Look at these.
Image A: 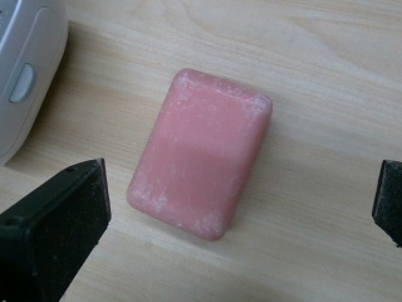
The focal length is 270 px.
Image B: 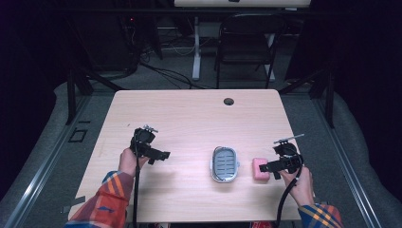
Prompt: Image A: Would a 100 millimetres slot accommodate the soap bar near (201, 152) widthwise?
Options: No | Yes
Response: Yes

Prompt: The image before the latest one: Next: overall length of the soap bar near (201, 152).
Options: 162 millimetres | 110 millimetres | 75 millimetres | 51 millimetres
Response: 75 millimetres

